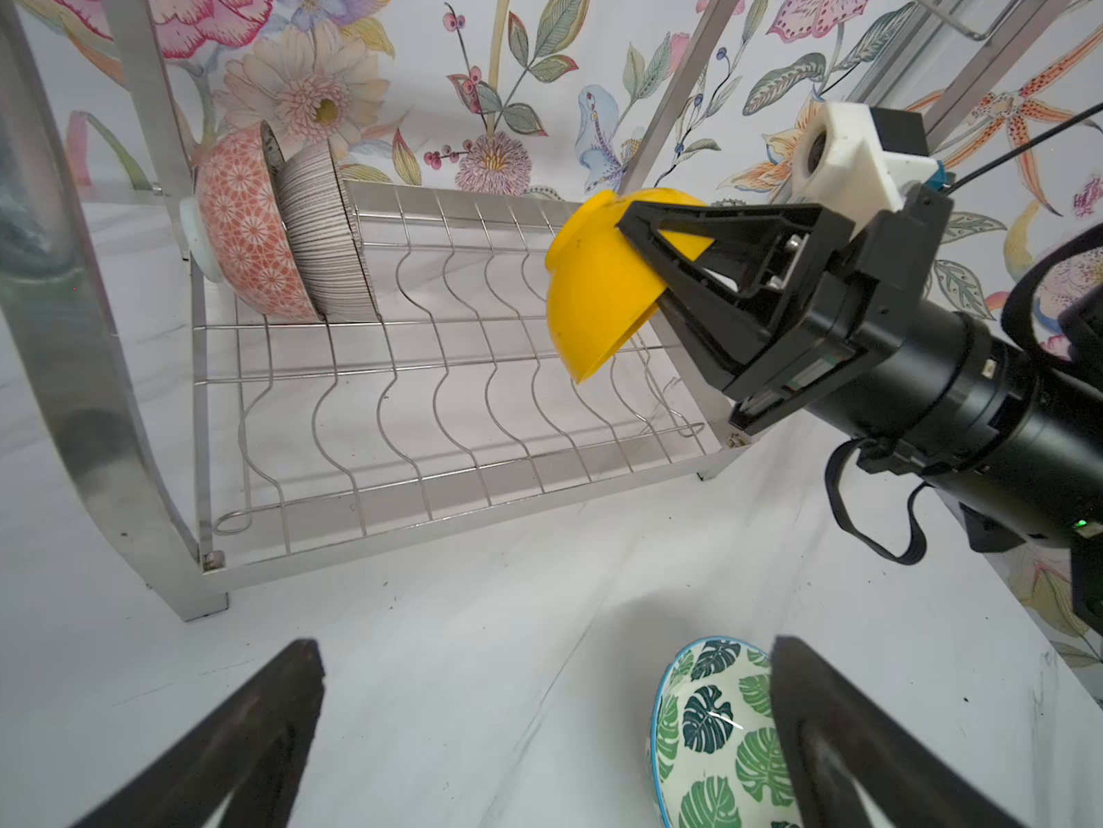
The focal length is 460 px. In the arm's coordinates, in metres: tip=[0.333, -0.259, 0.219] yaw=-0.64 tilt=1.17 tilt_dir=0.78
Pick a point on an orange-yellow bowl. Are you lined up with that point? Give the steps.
Orange-yellow bowl: pixel (596, 301)
Where the gripper would land if lowered vertically: (417, 747)
Gap right in the image ≈ 0.029 m
Gap up in the image ≈ 0.139 m
Image right, in the arm's axes = (cos(yaw), sin(yaw)) = (cos(-0.64), sin(-0.64)) = (0.802, -0.597)
Image up, in the arm's axes = (-sin(yaw), cos(yaw)) = (0.597, 0.802)
Move = gap right × image right + gap up × image up = 0.029 × (0.802, -0.597) + 0.139 × (0.597, 0.802) = (0.106, 0.094) m
Goal = tip + move = (0.333, -0.259) + (0.106, 0.094) = (0.439, -0.165) m
Distance to move = √(0.106² + 0.094²) = 0.142 m
Lined up (within 0.02 m)? 0.142 ≥ 0.02, so no
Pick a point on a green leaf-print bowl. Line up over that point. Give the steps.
Green leaf-print bowl: pixel (717, 740)
Where the gripper would land if lowered vertically: (417, 747)
Gap right in the image ≈ 0.184 m
Gap up in the image ≈ 0.006 m
Image right, in the arm's axes = (cos(yaw), sin(yaw)) = (cos(-0.64), sin(-0.64)) = (0.802, -0.597)
Image up, in the arm's axes = (-sin(yaw), cos(yaw)) = (0.597, 0.802)
Move = gap right × image right + gap up × image up = 0.184 × (0.802, -0.597) + 0.006 × (0.597, 0.802) = (0.151, -0.105) m
Goal = tip + move = (0.333, -0.259) + (0.151, -0.105) = (0.484, -0.364) m
Distance to move = √(0.151² + (-0.105)²) = 0.184 m
Already lined up (within 0.02 m)? 0.184 ≥ 0.02, so no
